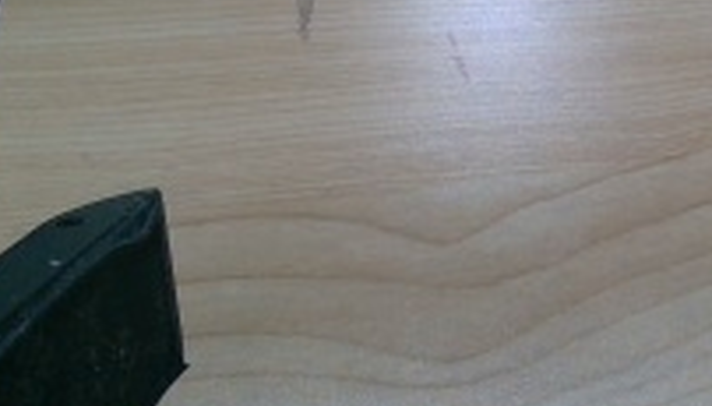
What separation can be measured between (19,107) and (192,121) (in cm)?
3.7

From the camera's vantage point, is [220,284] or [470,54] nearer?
[220,284]

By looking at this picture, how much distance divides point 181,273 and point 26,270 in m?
0.069

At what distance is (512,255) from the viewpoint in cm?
14.4

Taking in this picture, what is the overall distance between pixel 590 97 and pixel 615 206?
0.109 ft

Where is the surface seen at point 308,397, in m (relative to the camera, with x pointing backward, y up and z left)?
(-0.128, -0.032, 0.007)

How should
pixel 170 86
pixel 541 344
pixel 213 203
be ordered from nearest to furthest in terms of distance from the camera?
pixel 541 344 < pixel 213 203 < pixel 170 86

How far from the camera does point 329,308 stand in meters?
0.139

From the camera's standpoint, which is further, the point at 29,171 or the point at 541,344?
the point at 29,171

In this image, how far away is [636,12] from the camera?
19.1 centimetres

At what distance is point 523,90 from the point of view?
0.569 ft

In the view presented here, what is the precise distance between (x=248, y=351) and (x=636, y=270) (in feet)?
0.236

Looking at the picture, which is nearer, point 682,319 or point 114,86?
point 682,319

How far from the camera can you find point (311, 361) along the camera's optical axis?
0.132m

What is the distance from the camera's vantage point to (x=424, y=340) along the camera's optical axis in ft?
0.437

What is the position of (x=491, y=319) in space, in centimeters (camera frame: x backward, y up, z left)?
(-13.5, -2.1, -2.4)

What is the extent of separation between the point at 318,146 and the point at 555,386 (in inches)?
2.80

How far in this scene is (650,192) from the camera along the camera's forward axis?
151 millimetres

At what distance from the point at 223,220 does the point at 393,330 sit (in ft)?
0.135

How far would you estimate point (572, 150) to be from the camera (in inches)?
6.32

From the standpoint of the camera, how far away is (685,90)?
171mm

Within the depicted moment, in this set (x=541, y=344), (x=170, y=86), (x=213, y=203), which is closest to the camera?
(x=541, y=344)

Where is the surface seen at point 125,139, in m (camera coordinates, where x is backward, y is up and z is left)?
(-0.169, 0.013, 0.047)
